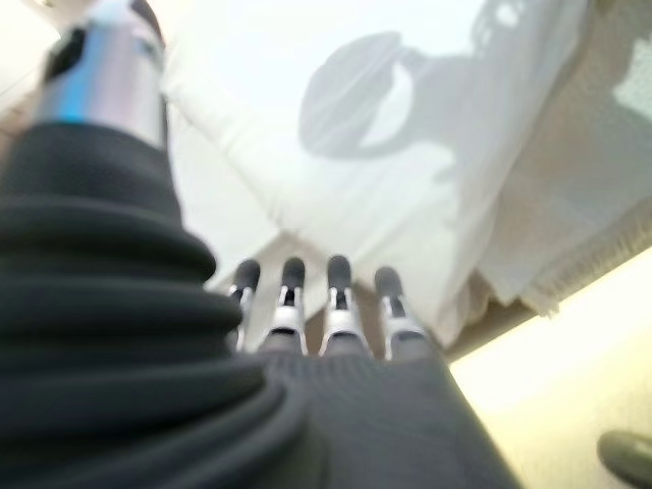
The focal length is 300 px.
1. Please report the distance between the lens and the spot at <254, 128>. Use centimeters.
34.3 centimetres
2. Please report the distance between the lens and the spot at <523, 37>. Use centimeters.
22.9 centimetres
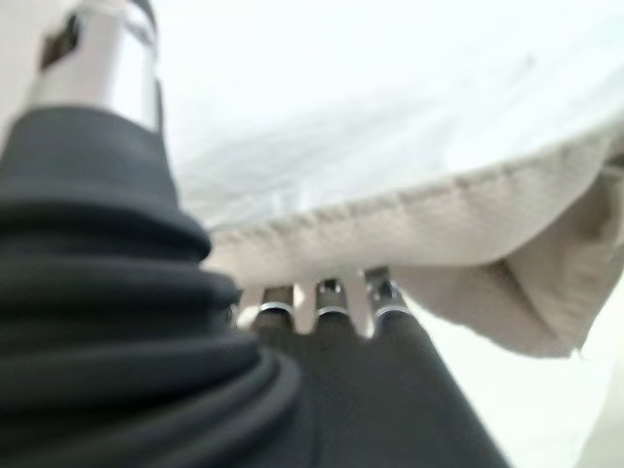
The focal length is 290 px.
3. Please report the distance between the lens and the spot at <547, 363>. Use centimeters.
28.4 centimetres
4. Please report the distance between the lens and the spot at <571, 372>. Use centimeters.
28.7 centimetres
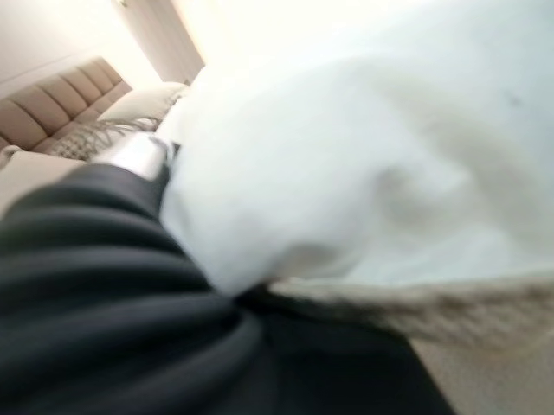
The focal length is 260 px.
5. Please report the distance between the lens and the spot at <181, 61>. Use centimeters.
239.1 centimetres
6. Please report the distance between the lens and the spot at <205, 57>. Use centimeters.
250.1 centimetres
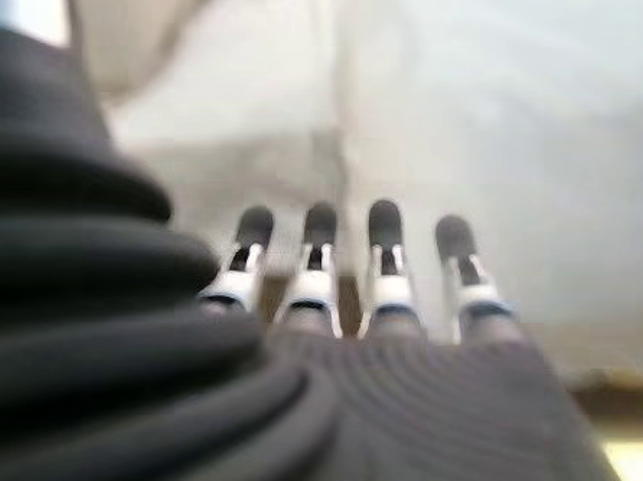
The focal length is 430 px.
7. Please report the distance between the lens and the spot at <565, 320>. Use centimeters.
26.6 centimetres
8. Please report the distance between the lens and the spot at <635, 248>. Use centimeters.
26.0 centimetres
